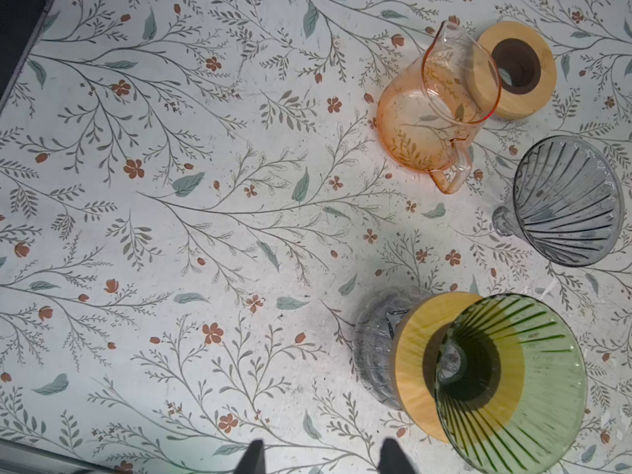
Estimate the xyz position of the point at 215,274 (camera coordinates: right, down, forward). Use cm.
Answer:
(-9.6, 3.4, 33.3)

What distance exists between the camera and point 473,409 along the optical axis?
0.762 ft

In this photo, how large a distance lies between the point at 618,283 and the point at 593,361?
0.092 meters

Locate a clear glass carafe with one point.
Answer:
(373, 349)

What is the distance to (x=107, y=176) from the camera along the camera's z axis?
33.5 centimetres

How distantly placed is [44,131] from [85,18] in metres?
0.114

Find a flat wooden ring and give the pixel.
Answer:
(519, 68)

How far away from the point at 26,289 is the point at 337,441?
0.311 meters

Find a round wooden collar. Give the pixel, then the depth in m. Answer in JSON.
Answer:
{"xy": [415, 366], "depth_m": 0.234}

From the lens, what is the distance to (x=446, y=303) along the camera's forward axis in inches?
9.67

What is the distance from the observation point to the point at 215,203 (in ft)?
1.129

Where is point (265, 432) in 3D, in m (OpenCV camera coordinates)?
(-0.047, 0.171, 0.315)

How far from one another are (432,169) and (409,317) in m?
0.171

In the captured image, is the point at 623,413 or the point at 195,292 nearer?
the point at 195,292

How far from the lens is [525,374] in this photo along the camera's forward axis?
0.221 meters

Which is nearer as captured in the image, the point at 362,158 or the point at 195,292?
the point at 195,292

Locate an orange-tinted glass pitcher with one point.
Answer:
[430,113]

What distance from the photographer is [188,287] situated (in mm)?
328

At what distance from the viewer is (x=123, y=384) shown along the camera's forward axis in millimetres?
306

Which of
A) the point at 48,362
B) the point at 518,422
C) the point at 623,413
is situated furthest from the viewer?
the point at 623,413

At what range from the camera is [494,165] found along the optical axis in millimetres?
394

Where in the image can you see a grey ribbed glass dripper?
[567, 199]
